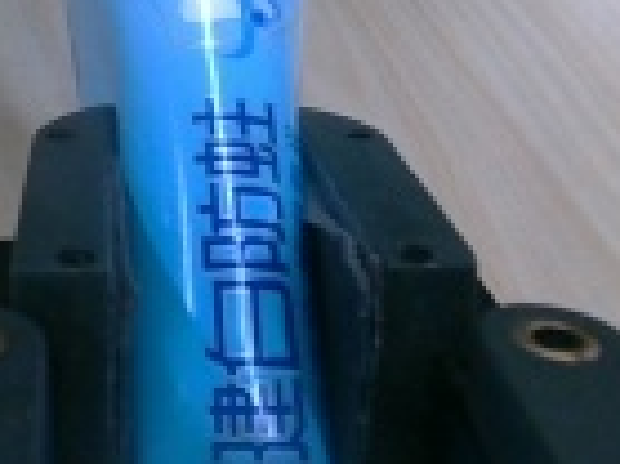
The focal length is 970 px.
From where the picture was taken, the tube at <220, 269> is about 3.4 inches away.
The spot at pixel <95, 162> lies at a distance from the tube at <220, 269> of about 0.6 inches.
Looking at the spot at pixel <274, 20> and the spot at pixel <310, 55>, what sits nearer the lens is the spot at pixel <274, 20>.
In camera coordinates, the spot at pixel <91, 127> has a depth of 3.7 inches.
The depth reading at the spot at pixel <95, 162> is 3.5 inches.
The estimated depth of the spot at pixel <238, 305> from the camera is 3.4 inches.
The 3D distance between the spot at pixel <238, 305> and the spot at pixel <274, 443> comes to 0.5 inches.
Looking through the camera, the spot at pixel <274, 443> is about 3.3 inches away.
